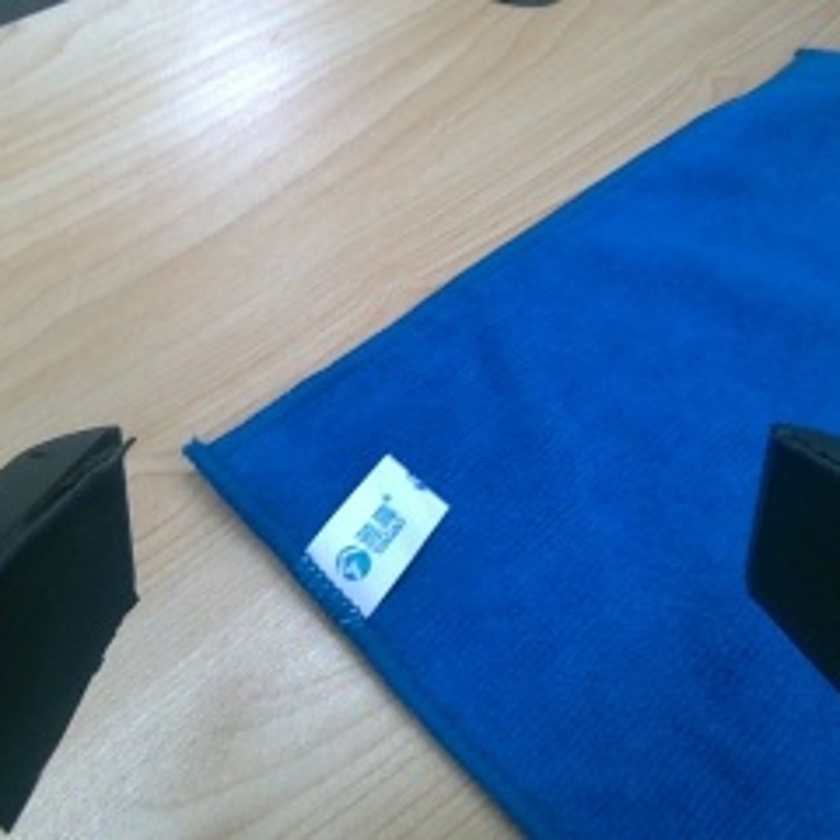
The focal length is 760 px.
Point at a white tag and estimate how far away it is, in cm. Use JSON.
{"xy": [369, 540], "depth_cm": 18.0}
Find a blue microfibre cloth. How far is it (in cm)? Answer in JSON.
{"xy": [824, 271], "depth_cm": 24.0}
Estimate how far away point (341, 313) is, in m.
0.218
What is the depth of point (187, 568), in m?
0.178
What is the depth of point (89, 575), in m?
0.081
